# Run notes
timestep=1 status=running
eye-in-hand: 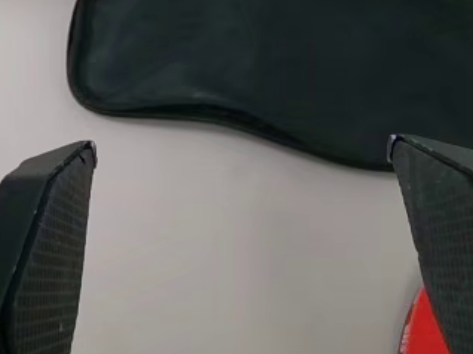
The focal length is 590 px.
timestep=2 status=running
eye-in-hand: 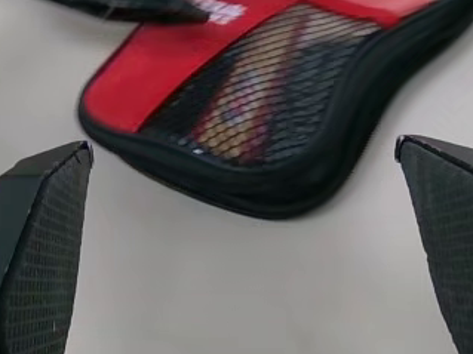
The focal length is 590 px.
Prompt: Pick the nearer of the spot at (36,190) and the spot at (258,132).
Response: It's the spot at (36,190).

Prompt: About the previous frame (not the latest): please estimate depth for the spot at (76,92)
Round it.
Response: Approximately 10 inches.

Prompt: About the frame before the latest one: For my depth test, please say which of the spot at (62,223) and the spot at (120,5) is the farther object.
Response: The spot at (120,5) is deeper.

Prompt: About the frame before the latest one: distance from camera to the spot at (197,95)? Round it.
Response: The spot at (197,95) sits about 10 inches away.

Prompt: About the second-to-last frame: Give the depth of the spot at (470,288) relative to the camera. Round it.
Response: Close to 3 inches.

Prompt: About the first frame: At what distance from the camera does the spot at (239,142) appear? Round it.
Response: Estimated at 10 inches.

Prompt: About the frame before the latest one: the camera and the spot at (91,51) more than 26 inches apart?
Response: Nope.

